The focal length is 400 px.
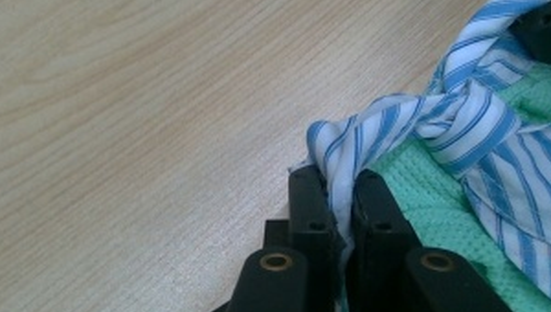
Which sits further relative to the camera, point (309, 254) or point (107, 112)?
point (107, 112)

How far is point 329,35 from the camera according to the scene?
0.510 ft

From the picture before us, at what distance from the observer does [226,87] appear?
5.79 inches

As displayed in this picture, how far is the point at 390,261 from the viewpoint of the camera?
2.87 inches

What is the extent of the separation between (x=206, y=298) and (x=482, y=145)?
0.09 metres

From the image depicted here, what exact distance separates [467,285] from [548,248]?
5.7 centimetres

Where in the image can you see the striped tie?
[546, 197]

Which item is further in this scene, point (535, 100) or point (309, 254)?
point (535, 100)

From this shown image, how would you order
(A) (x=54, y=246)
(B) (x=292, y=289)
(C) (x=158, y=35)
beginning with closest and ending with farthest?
(B) (x=292, y=289) < (A) (x=54, y=246) < (C) (x=158, y=35)

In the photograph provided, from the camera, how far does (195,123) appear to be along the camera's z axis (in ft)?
0.47

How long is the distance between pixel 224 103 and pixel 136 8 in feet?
0.17

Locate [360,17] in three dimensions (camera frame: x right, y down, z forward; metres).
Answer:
(0.034, -0.055, 0.159)

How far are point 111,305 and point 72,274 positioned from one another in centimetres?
1.6

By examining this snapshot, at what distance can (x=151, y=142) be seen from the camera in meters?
0.14

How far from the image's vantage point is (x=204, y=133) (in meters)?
0.14

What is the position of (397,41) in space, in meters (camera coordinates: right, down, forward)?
(0.048, -0.045, 0.156)

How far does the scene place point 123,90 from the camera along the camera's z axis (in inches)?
5.71

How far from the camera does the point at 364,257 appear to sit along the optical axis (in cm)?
7.5
